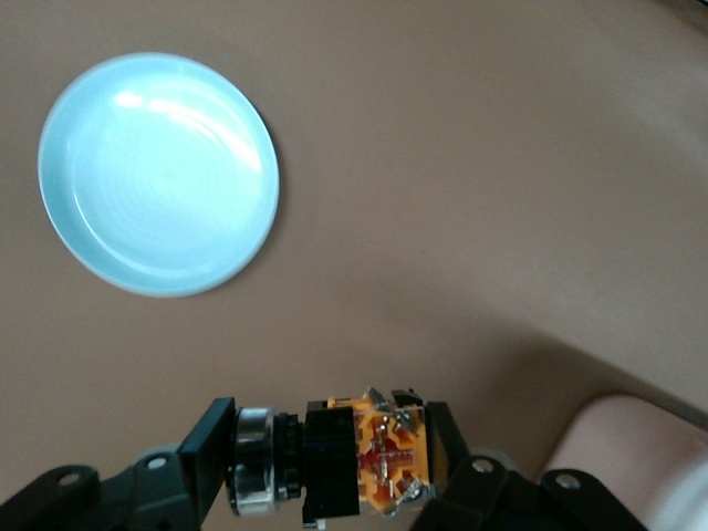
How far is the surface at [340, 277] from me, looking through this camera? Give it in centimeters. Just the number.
36.9
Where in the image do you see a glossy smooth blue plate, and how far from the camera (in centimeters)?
[159, 175], 34.2 centimetres
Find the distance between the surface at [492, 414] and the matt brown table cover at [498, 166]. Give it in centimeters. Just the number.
22.4
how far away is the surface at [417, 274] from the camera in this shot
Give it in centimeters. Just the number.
37.3
